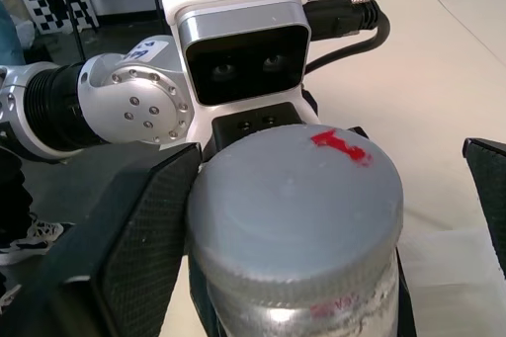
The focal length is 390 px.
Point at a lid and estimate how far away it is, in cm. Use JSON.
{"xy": [295, 206], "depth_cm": 8.1}
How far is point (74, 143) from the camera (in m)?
0.264
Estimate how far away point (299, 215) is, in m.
0.079
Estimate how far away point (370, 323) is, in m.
0.083
